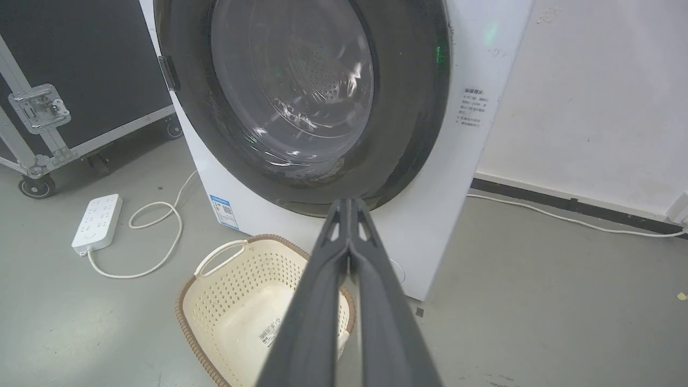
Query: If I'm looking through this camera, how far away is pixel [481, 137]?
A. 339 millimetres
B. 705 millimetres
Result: A
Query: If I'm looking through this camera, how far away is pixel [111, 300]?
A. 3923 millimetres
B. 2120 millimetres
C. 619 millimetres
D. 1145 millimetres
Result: C
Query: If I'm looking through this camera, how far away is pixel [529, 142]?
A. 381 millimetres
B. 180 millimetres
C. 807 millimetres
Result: C
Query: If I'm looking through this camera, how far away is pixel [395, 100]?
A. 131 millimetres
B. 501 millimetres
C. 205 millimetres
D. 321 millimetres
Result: D
